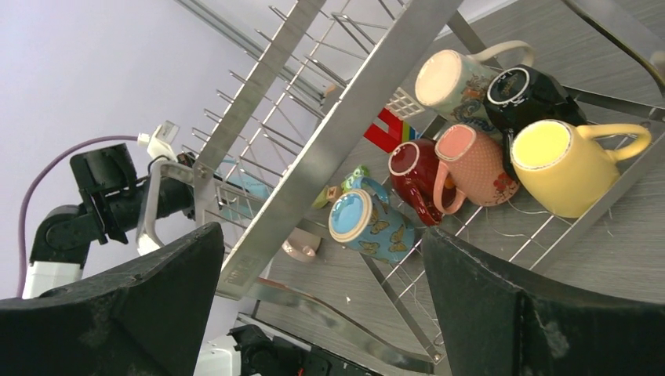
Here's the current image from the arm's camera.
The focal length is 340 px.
If the wrist camera rolled 180 degrees about its lens axis, on which side of the red mug at pixel (414, 160) would the yellow cup appear, right or left?
=> left
For someone standing across from the camera and looking straight back at it, is the butterfly mug at pixel (370, 227) to the right or left of the yellow cup?
=> right
In a depth map where nearer surfaces are rendered brighter, which of the butterfly mug at pixel (370, 227) or the yellow cup would appear darker?
=> the butterfly mug
Sorting by position in the frame with the lowest in the image listed first, which of the yellow cup or the butterfly mug at pixel (370, 227) comes first?
=> the butterfly mug
A laser rangefinder at the camera fires one pulse that strikes both the butterfly mug at pixel (370, 227) and the yellow cup. Does the reflection off the butterfly mug at pixel (370, 227) come back later?
=> yes
